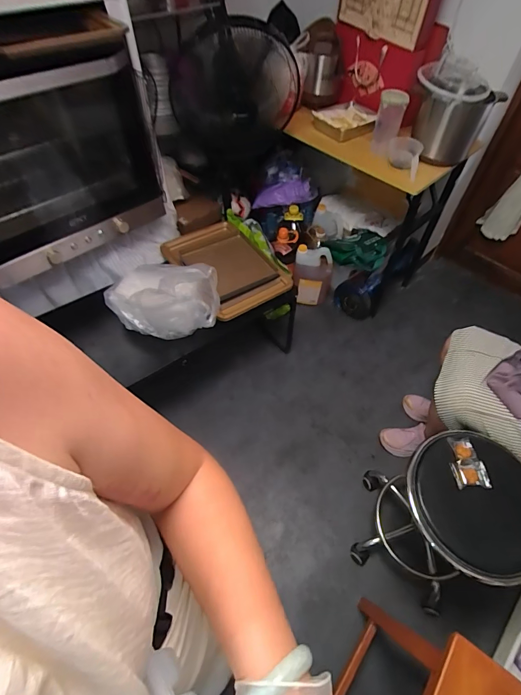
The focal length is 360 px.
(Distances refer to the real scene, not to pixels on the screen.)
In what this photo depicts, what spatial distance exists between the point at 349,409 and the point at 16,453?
158.9cm

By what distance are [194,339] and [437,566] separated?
1115mm

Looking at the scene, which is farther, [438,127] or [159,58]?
[159,58]

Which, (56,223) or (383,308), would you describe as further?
(383,308)

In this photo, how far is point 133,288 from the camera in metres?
1.227

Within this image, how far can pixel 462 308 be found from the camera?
1.850 metres

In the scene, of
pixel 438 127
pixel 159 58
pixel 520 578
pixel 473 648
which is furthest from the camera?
pixel 159 58

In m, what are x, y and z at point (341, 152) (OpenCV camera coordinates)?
(0.345, -0.803, 1.509)

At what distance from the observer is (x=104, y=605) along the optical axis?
0.178 meters

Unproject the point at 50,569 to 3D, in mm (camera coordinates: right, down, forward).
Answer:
(-92, 99, 160)

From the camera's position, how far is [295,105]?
1.545 m

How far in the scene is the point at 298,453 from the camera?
1422 mm

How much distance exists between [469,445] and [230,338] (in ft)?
3.904

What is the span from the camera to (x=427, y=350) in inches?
68.32

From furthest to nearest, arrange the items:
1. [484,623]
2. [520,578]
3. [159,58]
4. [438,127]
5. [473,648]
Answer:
[159,58] → [438,127] → [484,623] → [520,578] → [473,648]

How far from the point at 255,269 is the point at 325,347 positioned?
0.636 m

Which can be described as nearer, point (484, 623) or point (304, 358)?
point (484, 623)

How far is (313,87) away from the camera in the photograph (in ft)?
5.033

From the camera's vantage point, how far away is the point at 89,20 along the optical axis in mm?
1007

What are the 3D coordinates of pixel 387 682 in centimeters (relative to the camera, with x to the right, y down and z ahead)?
(39.3, 102.9, 100.8)

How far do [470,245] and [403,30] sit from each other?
116.8 cm

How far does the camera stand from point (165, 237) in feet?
5.190

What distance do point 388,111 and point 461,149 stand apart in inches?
12.06
